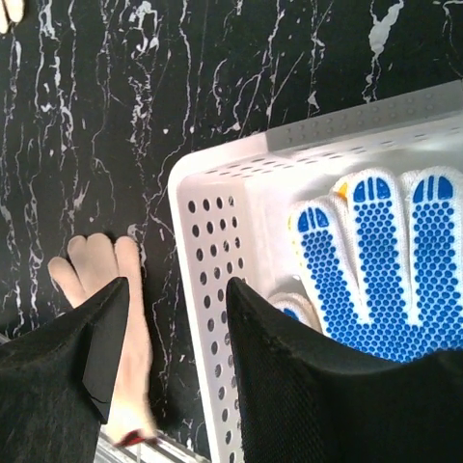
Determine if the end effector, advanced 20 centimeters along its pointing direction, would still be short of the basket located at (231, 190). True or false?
false
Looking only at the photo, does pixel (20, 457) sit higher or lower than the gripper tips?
lower
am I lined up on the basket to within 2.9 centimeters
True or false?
false
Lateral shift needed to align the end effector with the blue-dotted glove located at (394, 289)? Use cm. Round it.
right: 12
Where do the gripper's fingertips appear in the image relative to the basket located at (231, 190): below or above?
below
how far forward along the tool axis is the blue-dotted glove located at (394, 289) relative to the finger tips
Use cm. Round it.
3
